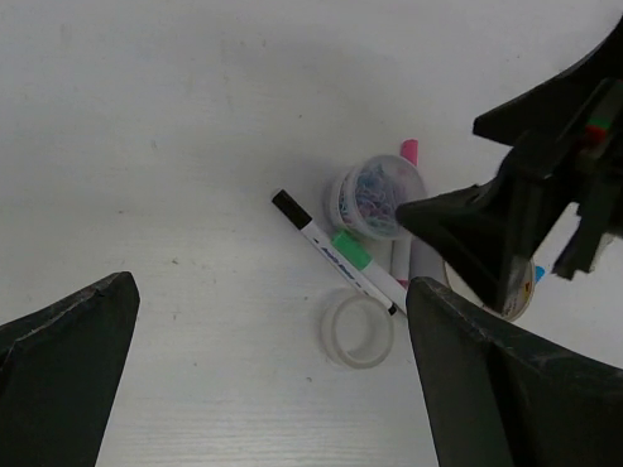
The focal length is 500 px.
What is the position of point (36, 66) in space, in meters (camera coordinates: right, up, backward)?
(-0.179, 0.109, -0.311)

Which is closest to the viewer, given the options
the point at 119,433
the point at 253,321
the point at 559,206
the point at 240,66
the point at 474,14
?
the point at 559,206

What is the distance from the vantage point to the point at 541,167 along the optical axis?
17.4cm

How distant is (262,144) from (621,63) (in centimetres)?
22.1

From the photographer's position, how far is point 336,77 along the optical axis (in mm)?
397

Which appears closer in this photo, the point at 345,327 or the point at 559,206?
the point at 559,206

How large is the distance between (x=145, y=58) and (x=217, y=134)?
7.2 centimetres

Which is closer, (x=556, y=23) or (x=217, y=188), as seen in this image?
(x=217, y=188)

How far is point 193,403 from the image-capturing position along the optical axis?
31.1cm

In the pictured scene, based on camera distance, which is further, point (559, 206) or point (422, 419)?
point (422, 419)

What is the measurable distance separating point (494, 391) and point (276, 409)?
263 millimetres

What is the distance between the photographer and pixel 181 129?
0.34 metres

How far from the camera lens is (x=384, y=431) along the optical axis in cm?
35.7

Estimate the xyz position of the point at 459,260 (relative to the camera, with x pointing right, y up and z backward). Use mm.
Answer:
(77, -14, -262)

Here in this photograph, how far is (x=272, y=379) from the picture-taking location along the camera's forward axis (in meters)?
0.33

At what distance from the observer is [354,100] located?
1.310 feet

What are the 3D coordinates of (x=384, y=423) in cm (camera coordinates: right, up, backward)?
(5.2, -13.6, -35.8)

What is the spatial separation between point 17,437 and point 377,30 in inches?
16.18

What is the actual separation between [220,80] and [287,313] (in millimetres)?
176

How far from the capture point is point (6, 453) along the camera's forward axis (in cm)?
8.0

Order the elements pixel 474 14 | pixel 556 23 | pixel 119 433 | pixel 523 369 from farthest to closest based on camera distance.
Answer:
pixel 556 23
pixel 474 14
pixel 119 433
pixel 523 369

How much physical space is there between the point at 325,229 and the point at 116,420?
188mm

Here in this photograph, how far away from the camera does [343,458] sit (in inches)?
13.46
